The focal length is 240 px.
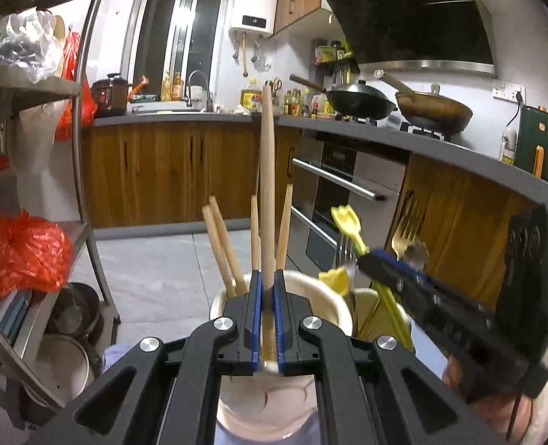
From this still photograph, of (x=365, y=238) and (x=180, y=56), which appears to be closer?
(x=365, y=238)

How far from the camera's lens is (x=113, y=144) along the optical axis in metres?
1.077

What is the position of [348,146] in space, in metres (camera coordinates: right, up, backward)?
(0.256, 0.258, -0.756)

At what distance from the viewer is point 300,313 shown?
8.9 centimetres

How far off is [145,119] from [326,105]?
1178 millimetres

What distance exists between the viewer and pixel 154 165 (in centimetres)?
123.9

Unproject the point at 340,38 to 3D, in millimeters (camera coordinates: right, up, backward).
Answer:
(494, 1328, -1282)

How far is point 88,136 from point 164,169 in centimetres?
54.3

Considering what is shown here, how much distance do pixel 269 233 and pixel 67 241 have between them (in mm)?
582

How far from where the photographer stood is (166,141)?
1210mm

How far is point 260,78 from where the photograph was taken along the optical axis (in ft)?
5.573

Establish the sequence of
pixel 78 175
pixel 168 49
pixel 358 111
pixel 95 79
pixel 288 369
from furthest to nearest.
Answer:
pixel 168 49 → pixel 95 79 → pixel 358 111 → pixel 78 175 → pixel 288 369

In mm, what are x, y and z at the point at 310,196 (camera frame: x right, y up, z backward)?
(151, 111, -980)

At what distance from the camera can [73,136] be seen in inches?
18.19

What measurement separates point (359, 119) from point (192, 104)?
3.887ft

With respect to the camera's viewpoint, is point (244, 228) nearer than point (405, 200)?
No

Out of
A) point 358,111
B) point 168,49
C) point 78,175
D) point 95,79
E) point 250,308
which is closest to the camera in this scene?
point 250,308

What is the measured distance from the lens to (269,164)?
121 millimetres

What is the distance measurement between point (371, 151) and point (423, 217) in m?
0.270

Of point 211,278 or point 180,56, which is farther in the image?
point 180,56

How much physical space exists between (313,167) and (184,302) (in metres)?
0.797

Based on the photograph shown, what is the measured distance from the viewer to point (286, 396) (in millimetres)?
108

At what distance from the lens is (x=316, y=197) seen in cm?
94.2
